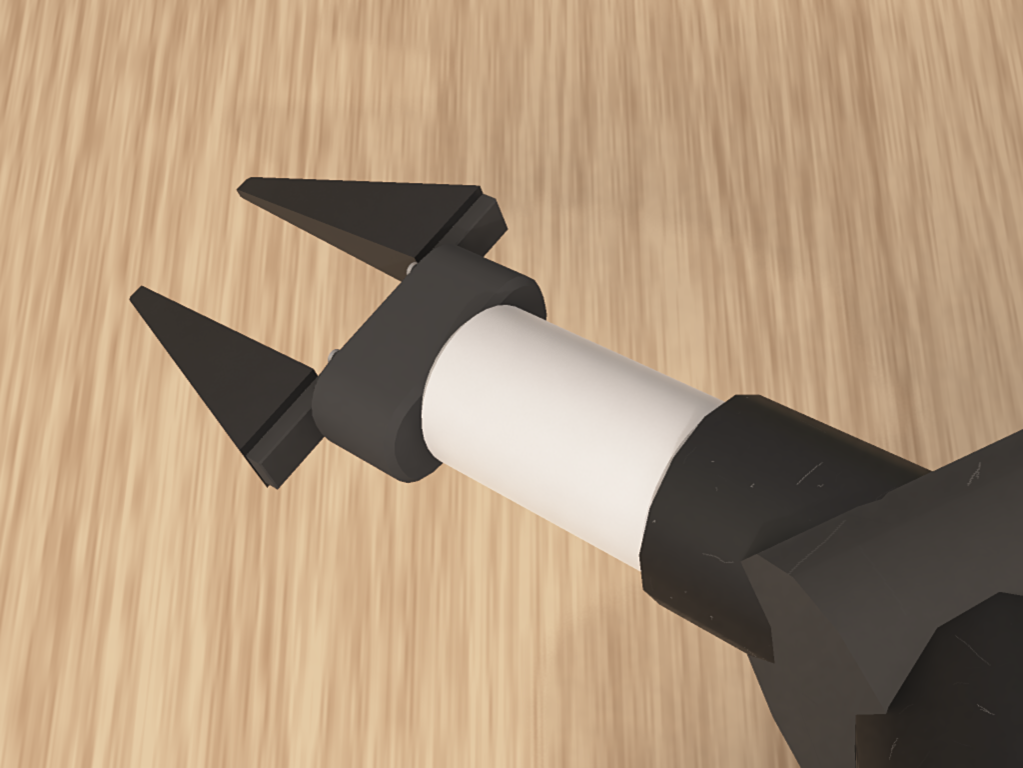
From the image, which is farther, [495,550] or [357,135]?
[357,135]

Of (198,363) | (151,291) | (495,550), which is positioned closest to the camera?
(198,363)

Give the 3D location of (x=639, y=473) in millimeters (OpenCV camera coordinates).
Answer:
(30, 21, 336)

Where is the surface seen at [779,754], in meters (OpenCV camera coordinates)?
(0.095, 0.131, 0.518)

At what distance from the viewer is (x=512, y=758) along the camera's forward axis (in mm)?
516

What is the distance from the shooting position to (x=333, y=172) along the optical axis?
0.624 metres

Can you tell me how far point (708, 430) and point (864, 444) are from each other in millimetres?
35

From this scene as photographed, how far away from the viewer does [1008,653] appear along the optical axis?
26.3 centimetres

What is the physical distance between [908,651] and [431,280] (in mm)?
176

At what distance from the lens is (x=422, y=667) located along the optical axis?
530mm

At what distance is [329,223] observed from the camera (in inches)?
17.21

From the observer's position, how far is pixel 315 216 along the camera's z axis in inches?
17.39

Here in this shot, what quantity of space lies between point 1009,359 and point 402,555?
25.6cm

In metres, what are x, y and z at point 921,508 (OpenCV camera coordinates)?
(0.083, 0.025, 0.296)

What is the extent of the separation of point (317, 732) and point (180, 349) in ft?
0.547

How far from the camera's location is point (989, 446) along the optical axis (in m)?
0.313

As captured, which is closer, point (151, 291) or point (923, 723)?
point (923, 723)

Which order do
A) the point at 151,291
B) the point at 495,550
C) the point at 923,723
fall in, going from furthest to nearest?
the point at 495,550 → the point at 151,291 → the point at 923,723

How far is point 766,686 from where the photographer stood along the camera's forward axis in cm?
33.4

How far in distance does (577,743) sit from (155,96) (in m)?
0.334

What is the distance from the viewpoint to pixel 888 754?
0.260 m

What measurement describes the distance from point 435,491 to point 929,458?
0.193 meters

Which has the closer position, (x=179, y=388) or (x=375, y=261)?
(x=375, y=261)
